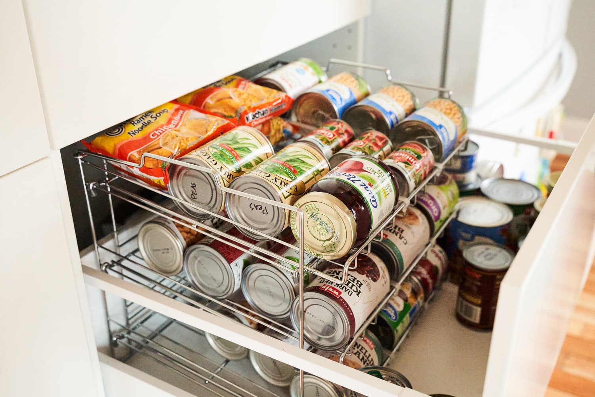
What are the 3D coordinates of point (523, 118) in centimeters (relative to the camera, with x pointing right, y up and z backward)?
(70, 25, -182)

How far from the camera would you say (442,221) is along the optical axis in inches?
45.7

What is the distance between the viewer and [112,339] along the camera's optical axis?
3.61 ft

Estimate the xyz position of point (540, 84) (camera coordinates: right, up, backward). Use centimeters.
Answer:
(89, 41, -214)

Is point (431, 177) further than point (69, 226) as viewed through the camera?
Yes

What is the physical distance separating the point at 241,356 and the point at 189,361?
105 millimetres

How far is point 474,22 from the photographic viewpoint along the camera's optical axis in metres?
1.32

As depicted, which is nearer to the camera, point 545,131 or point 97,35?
point 97,35

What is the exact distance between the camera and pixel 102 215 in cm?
114

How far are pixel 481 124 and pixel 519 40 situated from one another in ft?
1.28

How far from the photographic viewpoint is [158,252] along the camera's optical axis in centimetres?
101

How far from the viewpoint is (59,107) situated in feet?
2.41

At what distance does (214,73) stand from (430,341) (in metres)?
0.62

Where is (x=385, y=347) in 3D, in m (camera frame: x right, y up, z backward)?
(0.16, -0.27, -1.06)

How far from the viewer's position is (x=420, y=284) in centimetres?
112

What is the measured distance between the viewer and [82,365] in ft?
2.99

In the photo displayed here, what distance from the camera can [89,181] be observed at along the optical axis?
107 centimetres

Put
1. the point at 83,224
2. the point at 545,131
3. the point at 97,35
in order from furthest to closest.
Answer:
the point at 545,131
the point at 83,224
the point at 97,35

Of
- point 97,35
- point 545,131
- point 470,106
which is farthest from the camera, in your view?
point 545,131

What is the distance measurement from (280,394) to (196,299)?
25cm

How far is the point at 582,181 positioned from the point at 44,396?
0.83 metres

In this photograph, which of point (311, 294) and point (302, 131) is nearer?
point (311, 294)

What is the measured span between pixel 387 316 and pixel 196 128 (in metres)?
0.46
